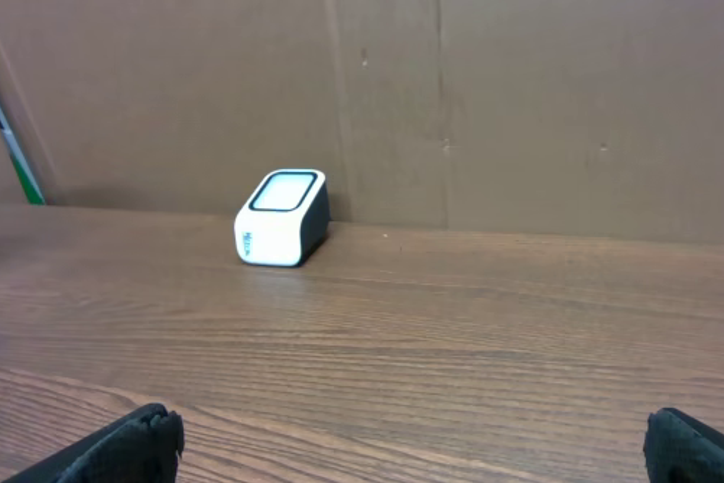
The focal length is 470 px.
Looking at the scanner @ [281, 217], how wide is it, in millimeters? 118 mm.
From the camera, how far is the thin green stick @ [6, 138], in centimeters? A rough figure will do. 87 cm.
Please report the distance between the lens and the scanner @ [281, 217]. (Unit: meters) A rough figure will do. 0.56 m.
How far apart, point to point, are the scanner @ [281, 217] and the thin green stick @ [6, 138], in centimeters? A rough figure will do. 71 cm.
